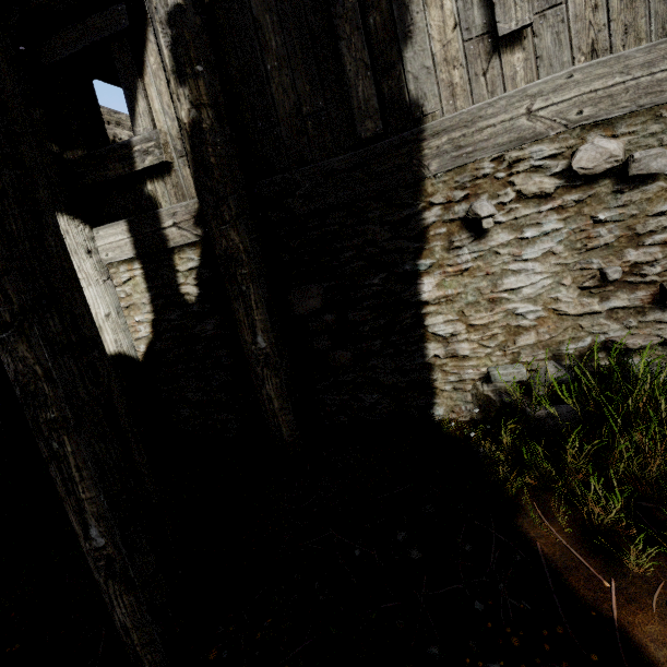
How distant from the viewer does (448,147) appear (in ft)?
9.85

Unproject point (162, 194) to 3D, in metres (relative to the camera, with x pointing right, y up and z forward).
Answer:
(-1.88, 1.53, 3.91)

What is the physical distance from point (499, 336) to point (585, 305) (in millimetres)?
743

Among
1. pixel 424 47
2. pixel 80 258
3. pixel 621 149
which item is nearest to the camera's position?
pixel 621 149

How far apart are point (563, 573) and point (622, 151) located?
3.00 meters

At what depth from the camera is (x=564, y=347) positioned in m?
3.16

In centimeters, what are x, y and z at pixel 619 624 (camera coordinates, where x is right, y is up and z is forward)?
(146, -149, 173)

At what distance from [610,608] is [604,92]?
11.2 feet

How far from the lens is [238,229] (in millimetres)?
3427

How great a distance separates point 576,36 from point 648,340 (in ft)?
7.96

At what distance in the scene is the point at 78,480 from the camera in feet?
6.21

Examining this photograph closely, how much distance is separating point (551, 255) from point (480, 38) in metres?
1.83

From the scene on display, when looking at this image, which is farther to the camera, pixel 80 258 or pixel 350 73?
pixel 80 258

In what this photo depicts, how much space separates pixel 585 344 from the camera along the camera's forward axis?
3099mm

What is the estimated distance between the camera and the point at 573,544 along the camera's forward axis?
216 cm

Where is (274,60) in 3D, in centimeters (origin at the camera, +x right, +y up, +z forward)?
(-54, 251, 327)

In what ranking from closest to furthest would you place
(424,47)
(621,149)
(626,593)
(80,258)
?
(626,593) → (621,149) → (424,47) → (80,258)

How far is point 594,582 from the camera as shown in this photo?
1.94 m

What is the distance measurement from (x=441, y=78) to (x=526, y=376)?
2692mm

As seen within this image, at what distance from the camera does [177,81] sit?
3225mm

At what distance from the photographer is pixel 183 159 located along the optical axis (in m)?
3.74

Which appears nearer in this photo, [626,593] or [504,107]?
[626,593]

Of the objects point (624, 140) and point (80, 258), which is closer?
point (624, 140)
